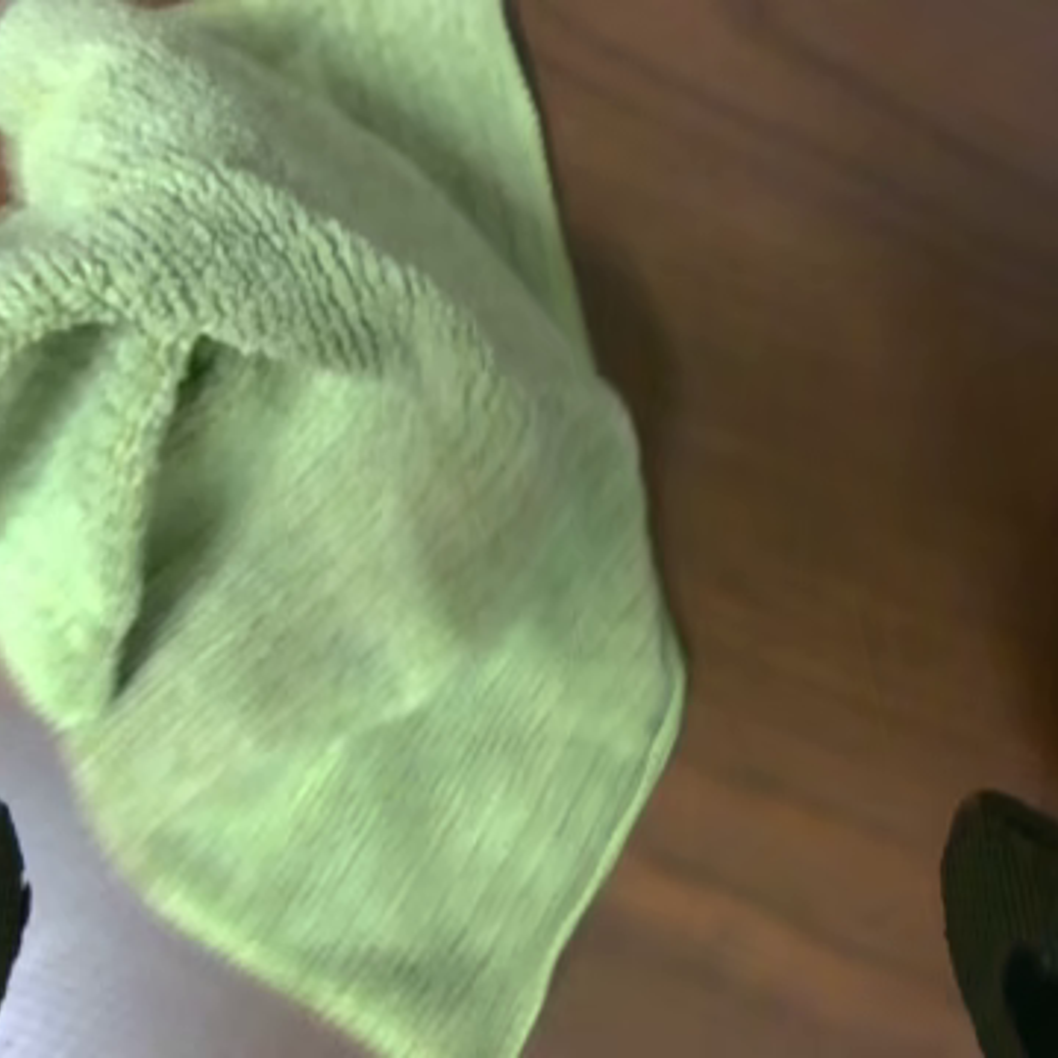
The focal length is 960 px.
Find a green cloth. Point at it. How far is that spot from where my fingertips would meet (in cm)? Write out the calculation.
Where the fingertips would meet: at (465, 874), depth ≈ 9.5 cm
Green cloth: at (198, 421), depth ≈ 21.6 cm
Forward = object depth - fingertip depth = 21.6 - 9.5 = 12.1 cm
Right of the fingertips ≈ -6.1 cm
Down from the fingertips ≈ -5.8 cm
Distance = √(forward² + right² + down²) = √(12.1² + (-6.1)² + (-5.8)²) = 14.7 cm
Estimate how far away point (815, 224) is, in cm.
25.2
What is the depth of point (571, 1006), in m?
0.225
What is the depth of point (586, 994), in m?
0.226
